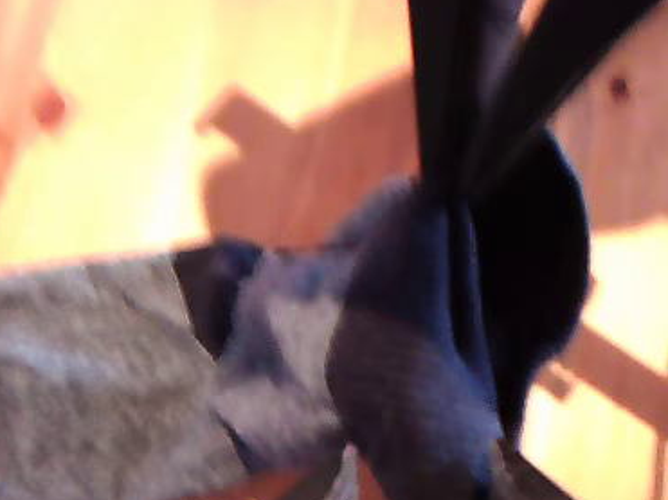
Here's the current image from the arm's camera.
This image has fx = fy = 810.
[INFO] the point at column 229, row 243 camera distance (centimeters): 25.6
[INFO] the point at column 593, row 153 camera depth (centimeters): 27.4
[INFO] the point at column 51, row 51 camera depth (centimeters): 28.6
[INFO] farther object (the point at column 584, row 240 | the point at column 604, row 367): point at column 604, row 367
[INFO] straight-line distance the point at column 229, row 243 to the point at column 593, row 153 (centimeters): 12.6
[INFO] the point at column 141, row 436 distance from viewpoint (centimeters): 23.9
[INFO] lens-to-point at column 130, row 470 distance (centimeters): 23.9
